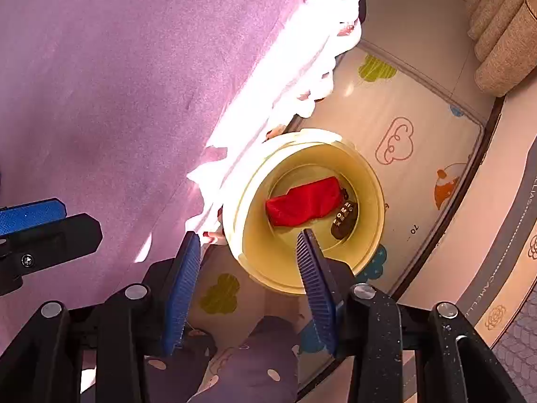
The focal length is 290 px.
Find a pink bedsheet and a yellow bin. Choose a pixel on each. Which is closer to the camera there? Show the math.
Pink bedsheet: at (128, 47), depth ≈ 30.8 cm
Yellow bin: at (251, 234), depth ≈ 59.6 cm
Compare the depths: 30.8 < 59.6
Closer: pink bedsheet
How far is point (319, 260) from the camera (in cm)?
9.8
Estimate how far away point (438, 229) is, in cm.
61.6
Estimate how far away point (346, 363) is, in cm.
57.6
